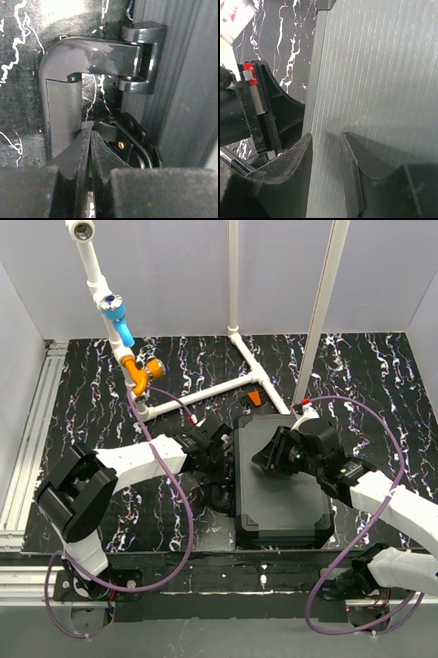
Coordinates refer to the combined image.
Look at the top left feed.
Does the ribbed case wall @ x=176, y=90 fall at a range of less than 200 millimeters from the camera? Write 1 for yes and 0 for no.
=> 1
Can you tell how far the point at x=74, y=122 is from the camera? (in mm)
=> Approx. 133 millimeters
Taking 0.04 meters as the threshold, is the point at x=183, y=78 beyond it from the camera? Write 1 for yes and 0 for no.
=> 1
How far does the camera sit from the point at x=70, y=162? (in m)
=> Approx. 0.083 meters
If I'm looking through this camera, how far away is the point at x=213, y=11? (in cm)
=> Approx. 7.4 centimeters
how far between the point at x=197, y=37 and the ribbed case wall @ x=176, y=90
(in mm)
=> Approx. 25 millimeters
